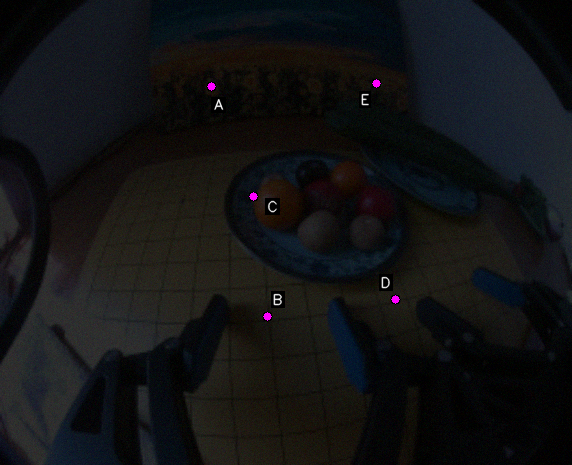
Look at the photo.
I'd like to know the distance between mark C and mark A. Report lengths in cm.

24.5

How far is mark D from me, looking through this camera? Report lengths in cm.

12.5

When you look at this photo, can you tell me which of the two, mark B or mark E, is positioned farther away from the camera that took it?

mark E

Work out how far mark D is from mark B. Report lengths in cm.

8.3

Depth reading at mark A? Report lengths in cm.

27.0

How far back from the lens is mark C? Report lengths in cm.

17.5

